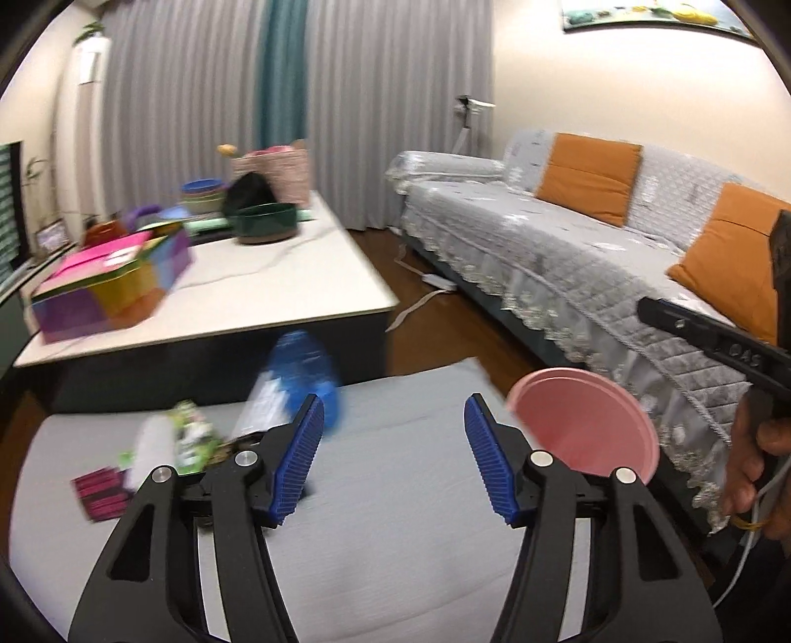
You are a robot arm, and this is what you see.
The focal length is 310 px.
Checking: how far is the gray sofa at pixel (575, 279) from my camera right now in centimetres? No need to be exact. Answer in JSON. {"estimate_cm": 64}
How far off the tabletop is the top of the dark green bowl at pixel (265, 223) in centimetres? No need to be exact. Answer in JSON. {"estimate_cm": 15}
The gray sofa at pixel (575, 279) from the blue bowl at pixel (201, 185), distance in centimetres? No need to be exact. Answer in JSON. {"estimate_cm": 98}
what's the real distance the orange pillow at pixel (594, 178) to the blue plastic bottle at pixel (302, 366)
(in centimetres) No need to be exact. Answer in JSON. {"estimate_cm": 137}
